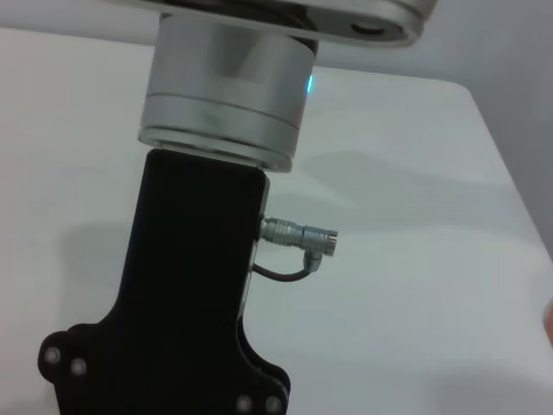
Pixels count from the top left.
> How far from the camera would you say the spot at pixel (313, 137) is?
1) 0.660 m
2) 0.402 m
1
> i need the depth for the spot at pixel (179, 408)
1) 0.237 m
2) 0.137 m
1
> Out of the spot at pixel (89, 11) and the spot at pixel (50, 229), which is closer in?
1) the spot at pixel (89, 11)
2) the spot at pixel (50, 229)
2
